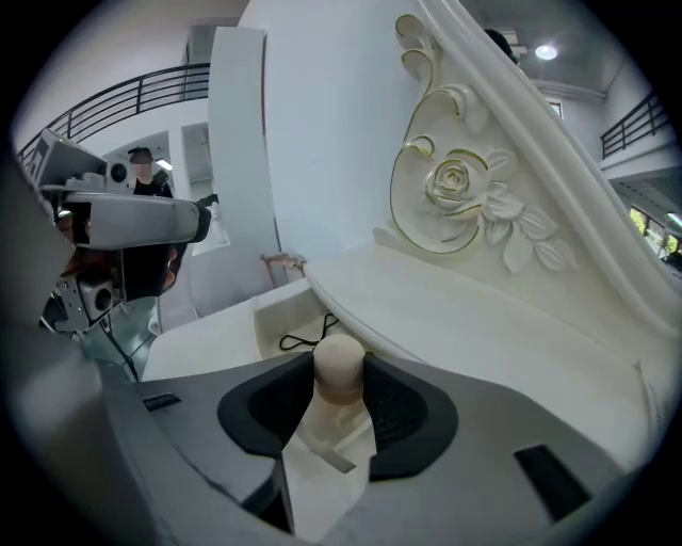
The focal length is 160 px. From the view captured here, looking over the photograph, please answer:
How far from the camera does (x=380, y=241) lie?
0.242 meters

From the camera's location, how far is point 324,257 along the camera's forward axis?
0.481 m

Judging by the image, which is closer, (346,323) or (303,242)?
(346,323)

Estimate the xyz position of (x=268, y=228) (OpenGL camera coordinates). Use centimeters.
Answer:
(-36.8, 21.4, -75.2)

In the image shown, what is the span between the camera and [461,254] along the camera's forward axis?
15.0cm

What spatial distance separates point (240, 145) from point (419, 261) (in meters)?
0.838

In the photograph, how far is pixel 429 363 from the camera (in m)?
0.079

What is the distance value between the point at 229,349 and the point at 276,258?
0.574 m

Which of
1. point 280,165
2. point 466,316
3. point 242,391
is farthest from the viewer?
point 280,165

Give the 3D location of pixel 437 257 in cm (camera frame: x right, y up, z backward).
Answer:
(11.5, 1.7, -17.5)

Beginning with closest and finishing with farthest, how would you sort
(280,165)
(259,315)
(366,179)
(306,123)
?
(259,315) → (366,179) → (306,123) → (280,165)

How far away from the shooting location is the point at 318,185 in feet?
1.286

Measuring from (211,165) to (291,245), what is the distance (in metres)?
0.507

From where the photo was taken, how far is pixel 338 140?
282mm

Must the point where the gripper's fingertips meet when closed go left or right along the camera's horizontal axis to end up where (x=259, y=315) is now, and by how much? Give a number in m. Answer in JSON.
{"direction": "left", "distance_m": 0.080}

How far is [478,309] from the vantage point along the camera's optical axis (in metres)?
0.114

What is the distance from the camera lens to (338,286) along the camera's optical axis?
0.156m

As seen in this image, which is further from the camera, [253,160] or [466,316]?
[253,160]

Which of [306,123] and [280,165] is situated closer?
[306,123]

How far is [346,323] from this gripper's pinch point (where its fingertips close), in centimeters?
2.3

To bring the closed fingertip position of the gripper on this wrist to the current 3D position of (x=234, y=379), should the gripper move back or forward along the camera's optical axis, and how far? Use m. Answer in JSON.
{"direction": "back", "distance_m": 0.049}

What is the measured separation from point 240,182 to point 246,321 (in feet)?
2.205

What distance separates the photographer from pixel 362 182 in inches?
10.87

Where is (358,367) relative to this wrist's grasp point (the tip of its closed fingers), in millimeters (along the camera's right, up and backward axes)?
(18, -8, 14)

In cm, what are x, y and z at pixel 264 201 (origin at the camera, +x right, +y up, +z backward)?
(-36.8, 33.8, -69.5)

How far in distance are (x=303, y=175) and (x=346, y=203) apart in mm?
216

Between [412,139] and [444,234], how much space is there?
115mm
